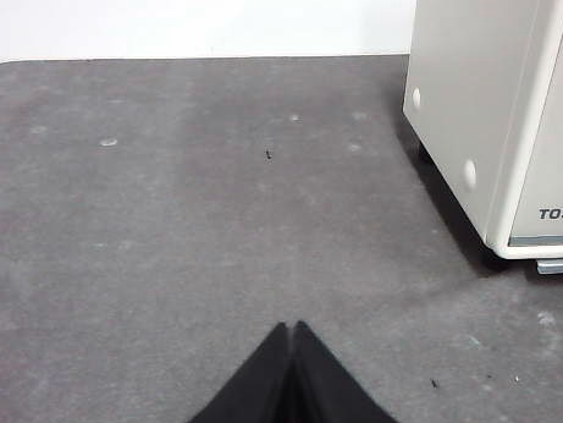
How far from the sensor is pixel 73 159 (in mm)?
475

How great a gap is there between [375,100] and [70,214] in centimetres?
33.5

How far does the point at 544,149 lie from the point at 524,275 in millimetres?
93

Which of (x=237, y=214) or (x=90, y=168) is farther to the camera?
(x=90, y=168)

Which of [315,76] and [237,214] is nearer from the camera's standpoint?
[237,214]

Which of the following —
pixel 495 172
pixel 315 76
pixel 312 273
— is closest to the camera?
pixel 495 172

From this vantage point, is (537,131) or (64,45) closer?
(537,131)

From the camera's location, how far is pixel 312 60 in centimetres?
70.4

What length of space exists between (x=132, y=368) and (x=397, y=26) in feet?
1.907

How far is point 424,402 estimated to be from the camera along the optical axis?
260mm

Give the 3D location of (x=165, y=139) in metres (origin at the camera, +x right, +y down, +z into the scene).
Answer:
(-0.105, -0.065, 0.506)

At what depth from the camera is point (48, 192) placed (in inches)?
16.80

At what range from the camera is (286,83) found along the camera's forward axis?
24.92 inches

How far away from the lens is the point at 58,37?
68.7 centimetres

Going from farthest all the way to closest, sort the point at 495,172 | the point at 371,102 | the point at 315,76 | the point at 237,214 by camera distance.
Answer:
the point at 315,76 → the point at 371,102 → the point at 237,214 → the point at 495,172

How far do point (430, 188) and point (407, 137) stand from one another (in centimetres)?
9.5

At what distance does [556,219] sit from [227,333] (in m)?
0.189

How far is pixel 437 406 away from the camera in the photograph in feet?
0.845

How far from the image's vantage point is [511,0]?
273 mm

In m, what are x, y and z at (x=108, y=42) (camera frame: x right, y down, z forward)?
(-0.215, -0.211, 0.694)

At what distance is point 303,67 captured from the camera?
68.0 cm

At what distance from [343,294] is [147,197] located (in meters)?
0.178

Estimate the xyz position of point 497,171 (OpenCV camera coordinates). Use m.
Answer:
(0.117, -0.021, 0.298)
